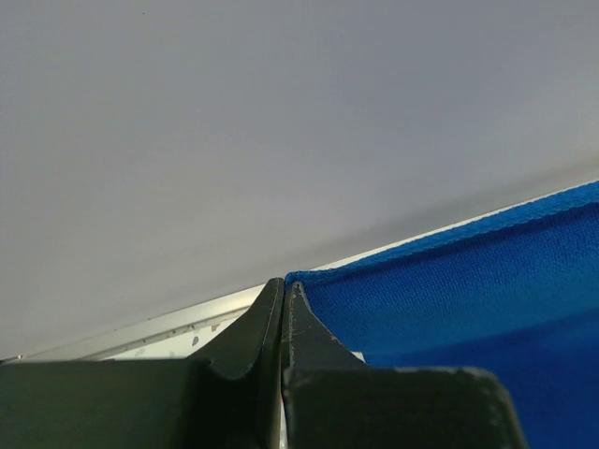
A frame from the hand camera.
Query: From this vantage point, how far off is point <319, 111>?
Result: 246 millimetres.
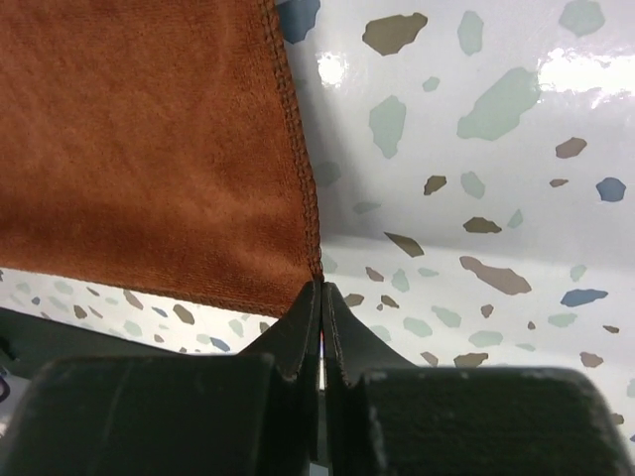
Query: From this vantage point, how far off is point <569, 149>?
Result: 123 millimetres.
